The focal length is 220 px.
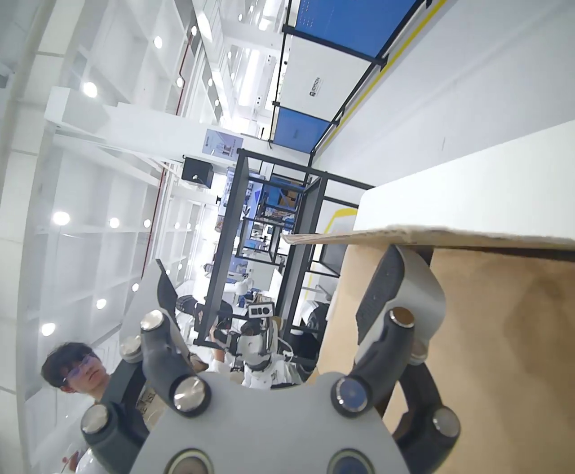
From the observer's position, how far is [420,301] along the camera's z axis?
0.076m

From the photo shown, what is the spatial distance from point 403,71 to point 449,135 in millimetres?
1047

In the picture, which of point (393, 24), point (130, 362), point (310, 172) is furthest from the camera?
point (393, 24)

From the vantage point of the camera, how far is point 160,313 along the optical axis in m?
0.083

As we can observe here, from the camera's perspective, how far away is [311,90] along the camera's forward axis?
2779 mm

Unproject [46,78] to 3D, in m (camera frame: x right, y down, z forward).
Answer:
(-2.752, -2.024, 2.313)

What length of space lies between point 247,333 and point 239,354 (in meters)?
0.044

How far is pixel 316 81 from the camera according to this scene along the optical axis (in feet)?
8.532

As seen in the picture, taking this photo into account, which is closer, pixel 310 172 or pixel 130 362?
pixel 130 362

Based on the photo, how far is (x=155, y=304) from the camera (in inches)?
3.52

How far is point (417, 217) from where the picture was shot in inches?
17.08

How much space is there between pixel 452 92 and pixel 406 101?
51.1 centimetres

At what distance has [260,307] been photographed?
0.525m

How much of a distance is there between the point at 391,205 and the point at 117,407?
0.594 meters

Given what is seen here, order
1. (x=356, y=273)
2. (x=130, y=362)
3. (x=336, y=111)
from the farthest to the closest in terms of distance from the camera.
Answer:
(x=336, y=111) → (x=356, y=273) → (x=130, y=362)

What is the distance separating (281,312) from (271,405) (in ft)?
3.485

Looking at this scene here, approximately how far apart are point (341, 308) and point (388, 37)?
2709 mm

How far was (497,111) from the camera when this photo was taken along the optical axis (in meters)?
0.860

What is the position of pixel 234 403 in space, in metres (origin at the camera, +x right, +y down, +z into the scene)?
(-0.012, 0.044, 0.061)

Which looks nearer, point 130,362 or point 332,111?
point 130,362

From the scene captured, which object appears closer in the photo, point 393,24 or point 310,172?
point 310,172

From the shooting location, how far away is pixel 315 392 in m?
0.063

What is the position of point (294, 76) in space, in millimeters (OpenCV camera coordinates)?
(219, -2116, 2609)
